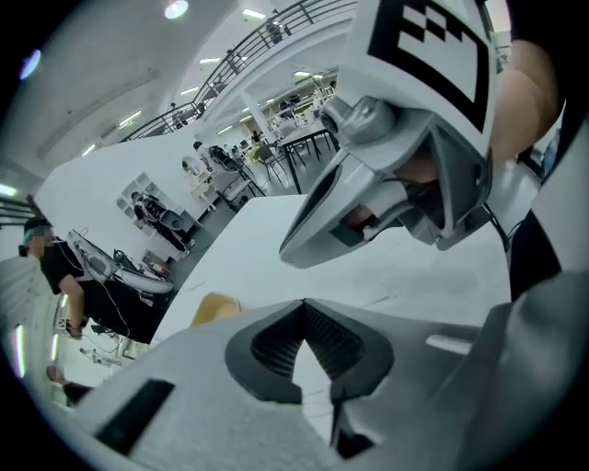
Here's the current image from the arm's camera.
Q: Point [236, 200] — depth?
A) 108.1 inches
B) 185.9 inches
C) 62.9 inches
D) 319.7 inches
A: A
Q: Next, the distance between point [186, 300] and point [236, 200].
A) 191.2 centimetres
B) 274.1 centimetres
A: B
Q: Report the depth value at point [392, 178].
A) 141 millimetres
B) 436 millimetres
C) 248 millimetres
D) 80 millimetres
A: D
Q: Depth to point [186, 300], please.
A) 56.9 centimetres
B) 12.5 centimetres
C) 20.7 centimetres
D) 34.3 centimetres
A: D
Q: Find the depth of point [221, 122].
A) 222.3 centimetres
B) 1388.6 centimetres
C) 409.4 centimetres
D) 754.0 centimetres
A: C
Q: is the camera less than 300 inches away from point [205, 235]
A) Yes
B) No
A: A
